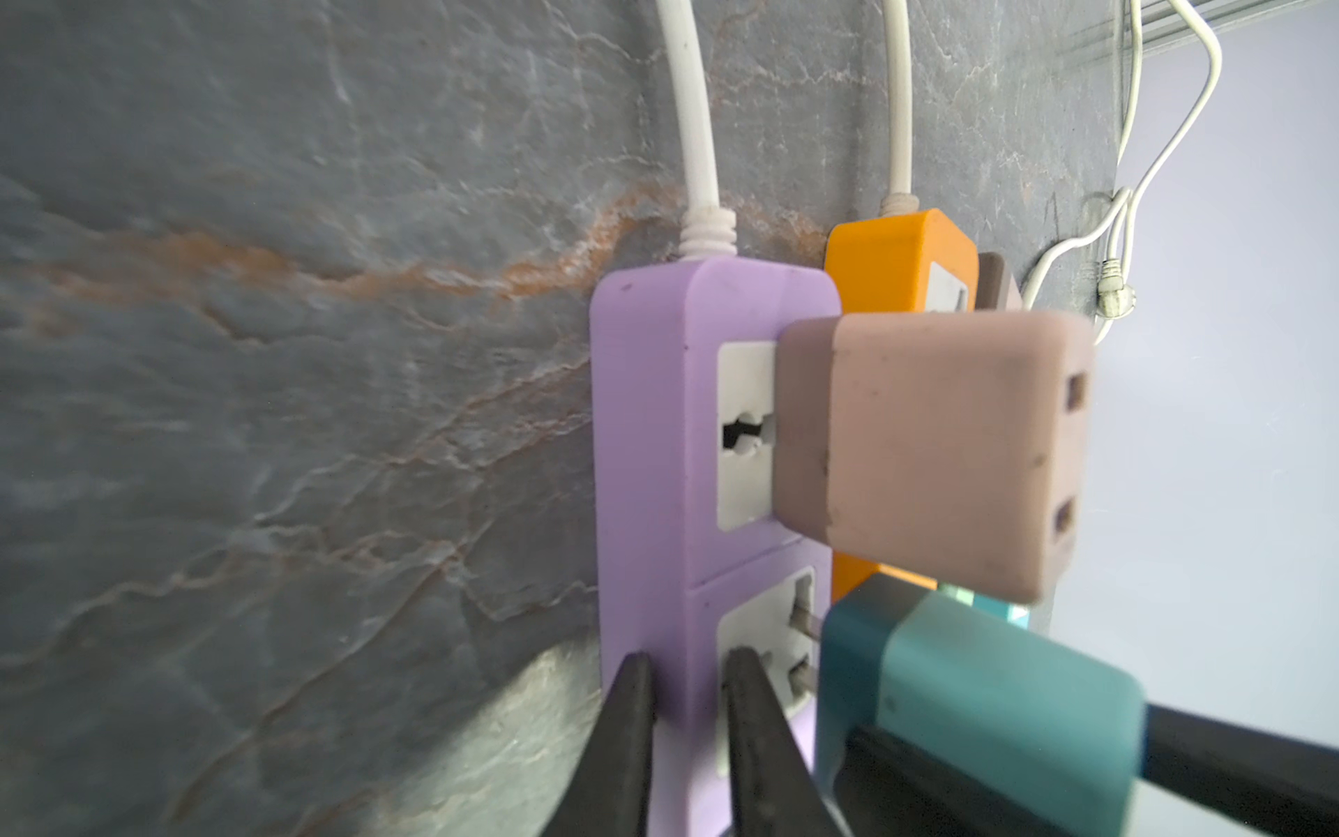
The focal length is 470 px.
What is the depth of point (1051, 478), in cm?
6.2
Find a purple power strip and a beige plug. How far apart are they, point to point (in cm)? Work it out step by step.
Purple power strip: at (681, 570), depth ≈ 8.4 cm
Beige plug: at (932, 411), depth ≈ 7.0 cm
Gap across the image ≈ 4.6 cm
Depth gap = 8.4 - 7.0 = 1.4 cm
Distance = sqrt(gap across the image^2 + depth gap^2) = sqrt(4.6^2 + 1.4^2) = 4.8 cm
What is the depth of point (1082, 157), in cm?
39.0
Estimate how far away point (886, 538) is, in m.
0.076
